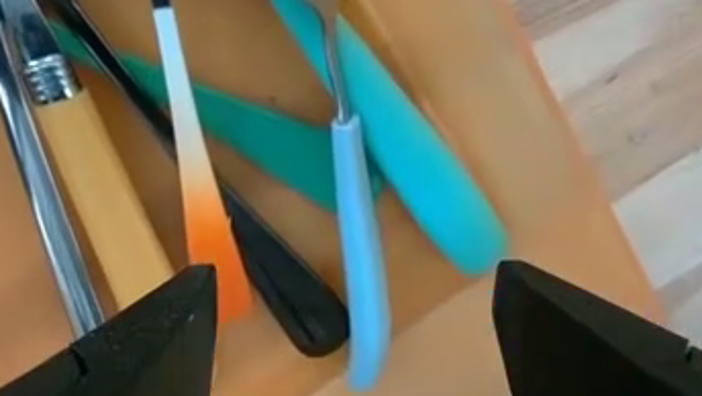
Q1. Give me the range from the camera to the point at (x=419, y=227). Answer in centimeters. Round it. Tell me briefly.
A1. About 20 centimetres.

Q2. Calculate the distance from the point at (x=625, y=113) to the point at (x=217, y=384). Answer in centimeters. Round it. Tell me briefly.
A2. 15 centimetres or so.

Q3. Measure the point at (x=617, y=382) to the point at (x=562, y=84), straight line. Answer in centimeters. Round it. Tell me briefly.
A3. Best guess: 14 centimetres.

